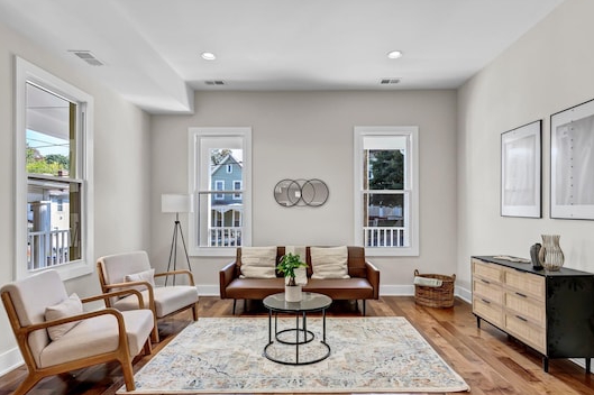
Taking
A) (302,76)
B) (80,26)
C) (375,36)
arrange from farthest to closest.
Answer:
(302,76) > (375,36) > (80,26)

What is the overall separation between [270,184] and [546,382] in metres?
3.92

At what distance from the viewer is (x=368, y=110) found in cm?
536

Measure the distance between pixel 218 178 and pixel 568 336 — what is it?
15.0ft

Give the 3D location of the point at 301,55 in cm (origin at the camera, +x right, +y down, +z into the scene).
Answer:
(6, -164, 416)

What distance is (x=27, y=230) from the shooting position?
10.3 ft

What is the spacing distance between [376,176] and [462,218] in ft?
4.50

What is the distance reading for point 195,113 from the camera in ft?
17.9

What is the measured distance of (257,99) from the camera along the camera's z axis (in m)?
5.42

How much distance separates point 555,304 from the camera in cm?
267

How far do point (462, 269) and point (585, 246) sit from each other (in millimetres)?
2368

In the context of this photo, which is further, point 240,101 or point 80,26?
point 240,101

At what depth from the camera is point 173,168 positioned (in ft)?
18.0

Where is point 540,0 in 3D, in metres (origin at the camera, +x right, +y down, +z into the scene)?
(2.09, -1.69, 3.06)

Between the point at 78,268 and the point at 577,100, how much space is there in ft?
16.2

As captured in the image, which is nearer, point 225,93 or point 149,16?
point 149,16

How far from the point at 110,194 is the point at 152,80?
1492mm

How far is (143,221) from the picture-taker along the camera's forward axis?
5.24 metres

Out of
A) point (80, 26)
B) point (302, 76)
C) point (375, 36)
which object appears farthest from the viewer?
point (302, 76)

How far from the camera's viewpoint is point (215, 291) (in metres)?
5.34

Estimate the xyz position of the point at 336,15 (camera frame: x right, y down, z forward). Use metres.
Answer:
(0.36, -1.67, 3.30)

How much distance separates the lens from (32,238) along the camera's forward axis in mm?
3273

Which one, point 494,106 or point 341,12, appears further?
point 494,106
